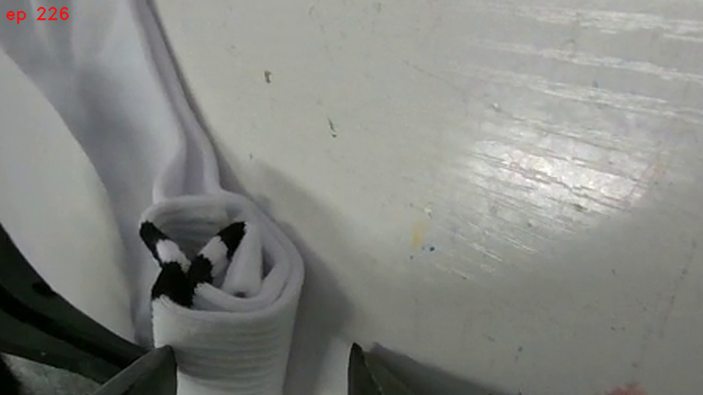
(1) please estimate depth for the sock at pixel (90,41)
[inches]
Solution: Maybe 8.0 inches.
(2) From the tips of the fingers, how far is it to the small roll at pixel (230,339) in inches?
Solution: Around 0.4 inches, I'd say.
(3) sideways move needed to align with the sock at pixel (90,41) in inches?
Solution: Around 2.3 inches left.
